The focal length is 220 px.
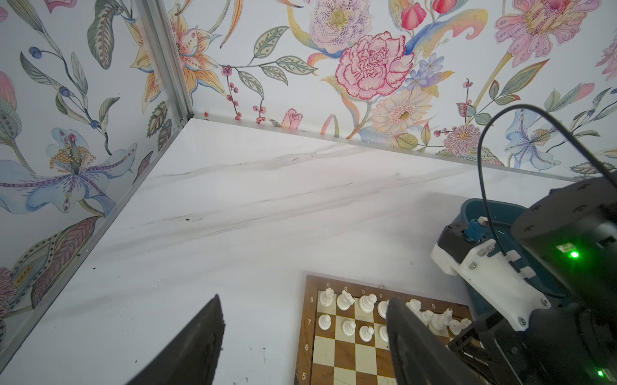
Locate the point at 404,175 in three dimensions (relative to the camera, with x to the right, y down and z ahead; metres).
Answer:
(0.227, -0.025, 0.500)

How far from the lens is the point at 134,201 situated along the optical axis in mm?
370

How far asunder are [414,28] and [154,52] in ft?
1.719

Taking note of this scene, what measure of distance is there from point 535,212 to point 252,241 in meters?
0.327

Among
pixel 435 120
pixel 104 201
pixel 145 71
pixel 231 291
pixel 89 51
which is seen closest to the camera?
pixel 231 291

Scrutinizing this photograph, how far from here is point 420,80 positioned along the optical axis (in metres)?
0.485

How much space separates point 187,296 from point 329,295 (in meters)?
0.190

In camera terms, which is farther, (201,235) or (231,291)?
(201,235)

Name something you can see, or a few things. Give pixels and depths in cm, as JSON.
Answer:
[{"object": "square wooden chessboard", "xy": [336, 353], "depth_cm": 25.9}]

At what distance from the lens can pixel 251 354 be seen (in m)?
0.261

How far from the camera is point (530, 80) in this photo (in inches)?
18.47

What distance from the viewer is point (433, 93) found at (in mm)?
503

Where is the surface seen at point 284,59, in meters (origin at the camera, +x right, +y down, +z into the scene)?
(-0.047, -0.261, 0.474)

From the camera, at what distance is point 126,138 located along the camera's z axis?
0.417 metres

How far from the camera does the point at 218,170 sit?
43.8cm

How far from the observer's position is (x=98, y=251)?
12.29 inches

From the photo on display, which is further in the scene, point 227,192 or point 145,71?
point 145,71

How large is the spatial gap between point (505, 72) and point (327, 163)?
1.378 feet
